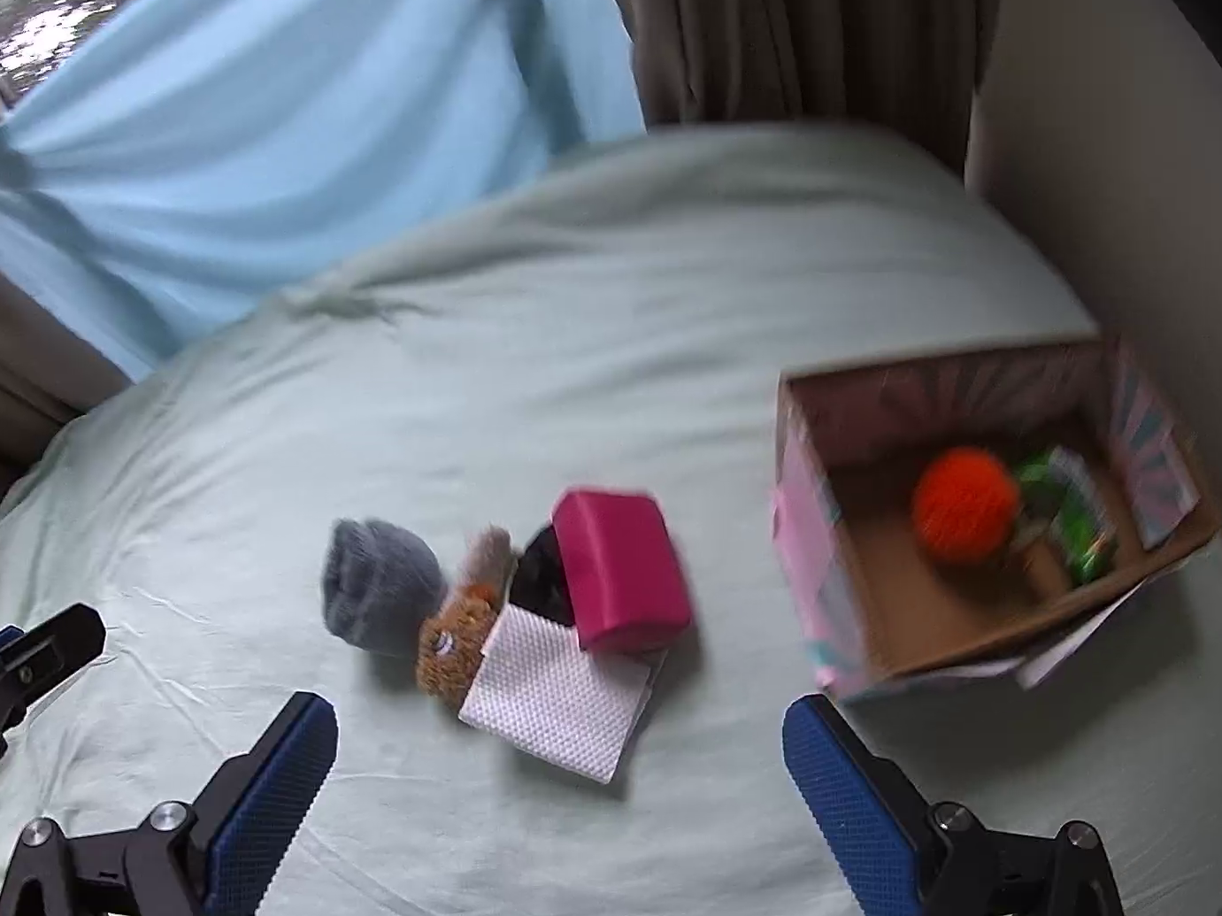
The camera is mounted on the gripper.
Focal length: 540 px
Input: For the pink pouch seen at (630,599) and the light blue cloth seen at (280,108), whose distance to the camera is larger?
1. the pink pouch 2. the light blue cloth
Output: 2
Input: How far is the pink pouch seen at (630,599) to the light blue cloth seen at (280,108)?
1. 34 in 2. 15 in 3. 51 in 4. 23 in
Output: 1
Input: How wide must the gripper open to fit around the pink pouch seen at (630,599)?
1. 12 in 2. 6 in 3. 1 in 4. 3 in
Output: 4
Input: What would the pink pouch seen at (630,599) measure tip to tip?
1. 3 in 2. 4 in
Output: 2
